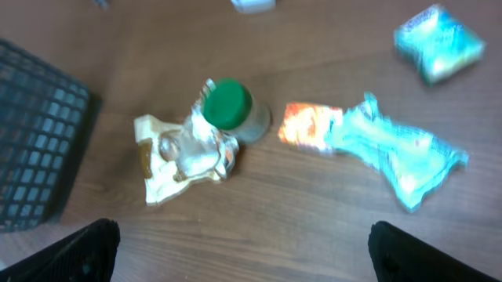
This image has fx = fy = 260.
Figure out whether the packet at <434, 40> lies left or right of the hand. I'd say right.
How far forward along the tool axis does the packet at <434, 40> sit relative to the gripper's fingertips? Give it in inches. Something like 8.6 inches.
